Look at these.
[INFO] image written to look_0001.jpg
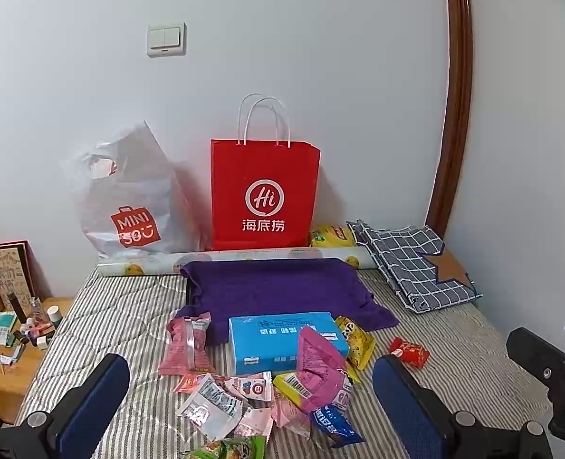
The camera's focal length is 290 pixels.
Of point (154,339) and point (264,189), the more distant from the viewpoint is point (264,189).
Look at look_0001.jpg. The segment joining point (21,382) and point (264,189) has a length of 0.735 metres.
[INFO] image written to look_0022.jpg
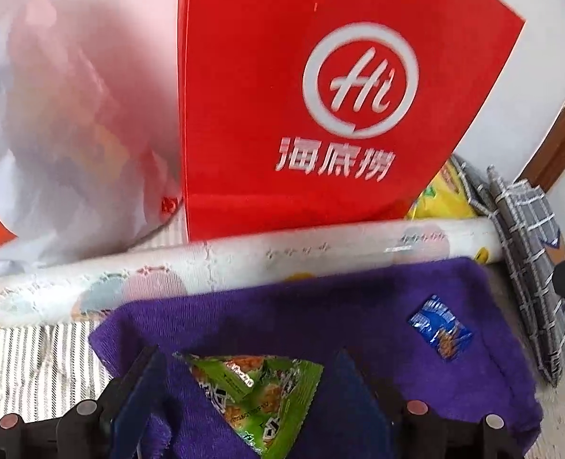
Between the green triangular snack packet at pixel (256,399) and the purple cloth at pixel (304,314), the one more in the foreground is the green triangular snack packet.
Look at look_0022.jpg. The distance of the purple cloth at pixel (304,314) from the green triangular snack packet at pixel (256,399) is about 0.082 metres.
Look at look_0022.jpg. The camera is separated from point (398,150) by 0.216 metres.
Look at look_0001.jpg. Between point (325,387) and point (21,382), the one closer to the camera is point (325,387).
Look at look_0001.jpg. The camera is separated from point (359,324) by 0.469 metres.
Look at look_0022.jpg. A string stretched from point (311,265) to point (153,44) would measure 0.221 metres.
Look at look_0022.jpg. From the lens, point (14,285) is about 0.133 metres away.
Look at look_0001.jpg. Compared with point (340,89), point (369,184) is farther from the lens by 0.130 metres.
